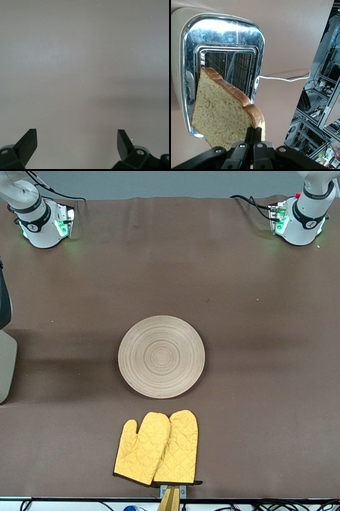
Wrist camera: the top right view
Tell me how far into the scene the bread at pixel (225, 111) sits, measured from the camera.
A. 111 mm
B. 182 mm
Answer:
B.
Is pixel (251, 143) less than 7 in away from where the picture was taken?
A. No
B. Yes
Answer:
B.
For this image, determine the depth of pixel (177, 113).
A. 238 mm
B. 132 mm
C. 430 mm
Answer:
C.
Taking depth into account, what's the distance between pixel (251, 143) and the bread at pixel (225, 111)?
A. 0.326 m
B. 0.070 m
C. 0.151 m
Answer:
B.
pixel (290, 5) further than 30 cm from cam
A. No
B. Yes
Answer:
B.
